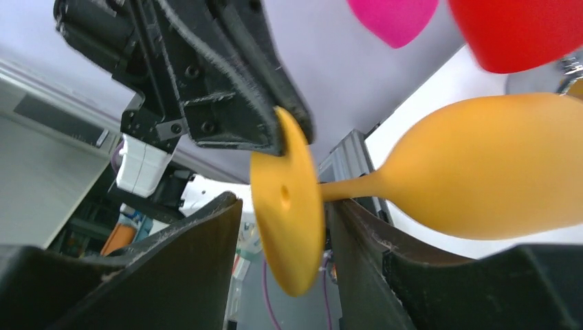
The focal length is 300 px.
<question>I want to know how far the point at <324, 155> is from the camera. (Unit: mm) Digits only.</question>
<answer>765</answer>
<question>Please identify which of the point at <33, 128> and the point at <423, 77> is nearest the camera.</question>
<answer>point at <423, 77></answer>
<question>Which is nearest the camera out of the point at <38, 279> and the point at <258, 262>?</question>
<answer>point at <38, 279></answer>
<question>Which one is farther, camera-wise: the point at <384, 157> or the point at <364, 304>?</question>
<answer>point at <384, 157></answer>
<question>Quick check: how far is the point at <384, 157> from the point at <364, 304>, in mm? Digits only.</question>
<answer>515</answer>
